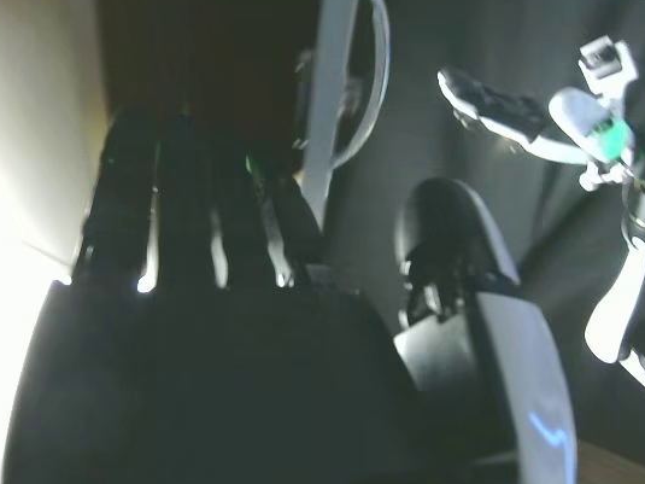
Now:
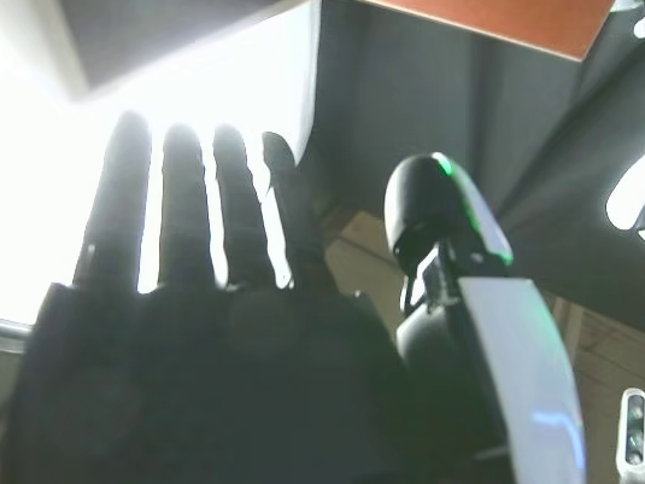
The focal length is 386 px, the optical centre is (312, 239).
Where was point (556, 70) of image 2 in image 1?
[521, 214]
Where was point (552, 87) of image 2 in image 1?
[519, 228]
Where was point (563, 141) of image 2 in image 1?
[533, 275]
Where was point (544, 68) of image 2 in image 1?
[510, 211]
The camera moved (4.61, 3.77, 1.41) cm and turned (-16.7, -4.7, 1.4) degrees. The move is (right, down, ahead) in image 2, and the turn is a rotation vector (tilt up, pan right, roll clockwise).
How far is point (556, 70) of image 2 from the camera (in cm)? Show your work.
Match in image 1: (521, 214)
Lens distortion: too large to triangulate
Depth by eye ~ 83.8 cm
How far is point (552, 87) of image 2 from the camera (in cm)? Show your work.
Match in image 1: (519, 228)
Lens distortion: too large to triangulate
Depth by eye ~ 86.3 cm
